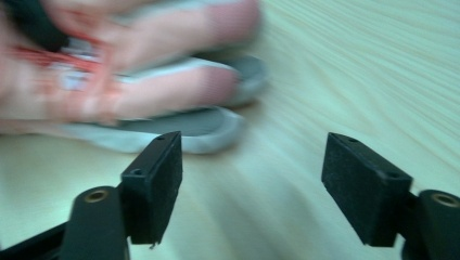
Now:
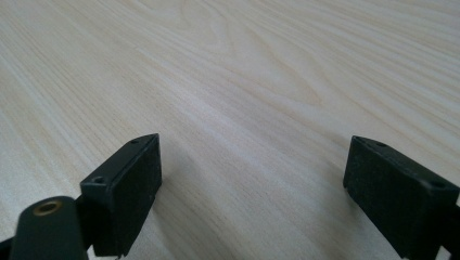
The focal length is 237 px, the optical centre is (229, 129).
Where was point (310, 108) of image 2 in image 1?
[365, 137]
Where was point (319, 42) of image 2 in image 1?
[373, 77]
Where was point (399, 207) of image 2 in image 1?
on the gripper
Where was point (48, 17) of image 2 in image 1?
hidden
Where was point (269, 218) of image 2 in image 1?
[330, 227]
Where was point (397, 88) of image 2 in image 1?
[446, 123]
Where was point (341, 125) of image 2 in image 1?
[392, 153]
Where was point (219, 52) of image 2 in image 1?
[285, 82]
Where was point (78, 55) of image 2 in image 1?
hidden
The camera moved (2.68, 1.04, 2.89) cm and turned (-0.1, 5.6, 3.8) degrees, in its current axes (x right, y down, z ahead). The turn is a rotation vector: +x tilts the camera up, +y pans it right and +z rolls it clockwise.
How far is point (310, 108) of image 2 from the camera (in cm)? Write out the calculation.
In image 1: (365, 137)
Lens distortion: small
Corrected for the turn = (365, 137) rotated by (0.1, -5.6, -3.8) degrees = (336, 128)
Shift in x = 336 - 310 = 26 px
Pixels from centre = 336 - 229 = 107 px
Depth = (focal length * move right - pixels from centre * move ahead) / shift = (237 * 2.68 - 107 * 2.89) / 26 = (635.16 - 309.23) / 26 = 325.93 / 26 = 12.5 cm
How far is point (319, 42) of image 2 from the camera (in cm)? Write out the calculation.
In image 1: (373, 77)
Lens distortion: small
Corrected for the turn = (373, 77) rotated by (0.1, -5.6, -3.8) degrees = (340, 71)
Shift in y = 71 - 42 = 29 px
Pixels from centre = 71 - 129 = -58 px
Depth = (focal length * move down - pixels from centre * move ahead) / shift = (237 * 1.04 - (-58) * 2.89) / 29 = (246.48 - (-167.62)) / 29 = 414.1 / 29 = 14.3 cm
